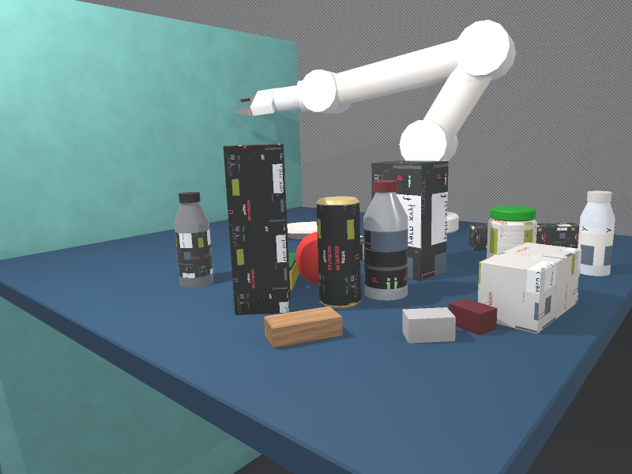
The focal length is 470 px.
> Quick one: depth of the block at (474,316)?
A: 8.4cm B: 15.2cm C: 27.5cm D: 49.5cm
D
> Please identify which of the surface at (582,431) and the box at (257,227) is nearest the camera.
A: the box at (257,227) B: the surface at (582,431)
A
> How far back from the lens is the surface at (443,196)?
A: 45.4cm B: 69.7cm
B
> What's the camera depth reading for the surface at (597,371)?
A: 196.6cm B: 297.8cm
A
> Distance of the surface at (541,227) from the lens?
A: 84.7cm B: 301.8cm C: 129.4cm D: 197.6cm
A
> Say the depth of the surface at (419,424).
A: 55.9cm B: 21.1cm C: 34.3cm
C
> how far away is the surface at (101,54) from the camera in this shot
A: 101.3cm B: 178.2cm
A
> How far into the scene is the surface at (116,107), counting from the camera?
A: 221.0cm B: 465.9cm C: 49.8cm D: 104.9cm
D
